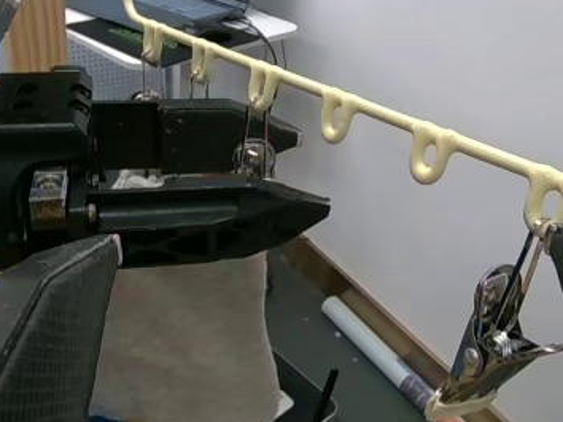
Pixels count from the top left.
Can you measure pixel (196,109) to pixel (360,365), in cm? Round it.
106
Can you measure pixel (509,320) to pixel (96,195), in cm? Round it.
12
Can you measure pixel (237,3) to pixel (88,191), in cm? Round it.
108
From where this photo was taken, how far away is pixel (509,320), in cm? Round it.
17
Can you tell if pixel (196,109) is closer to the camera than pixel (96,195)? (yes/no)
no
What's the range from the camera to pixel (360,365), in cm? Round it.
121
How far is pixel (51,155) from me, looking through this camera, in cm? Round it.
17
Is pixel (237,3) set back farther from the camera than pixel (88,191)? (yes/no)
yes
